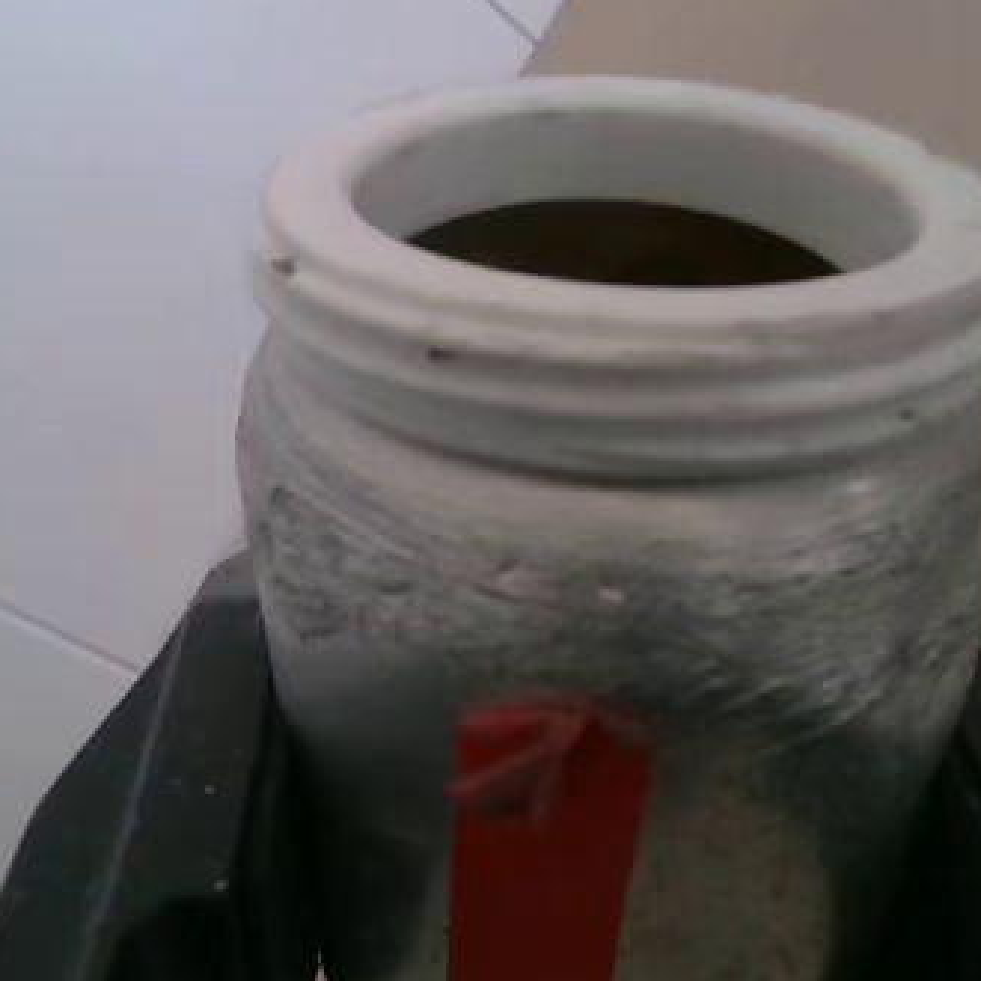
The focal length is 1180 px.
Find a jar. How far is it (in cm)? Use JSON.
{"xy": [625, 480], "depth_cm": 5.3}
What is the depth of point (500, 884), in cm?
6.1
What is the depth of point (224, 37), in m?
0.591
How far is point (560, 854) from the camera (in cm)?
6.0
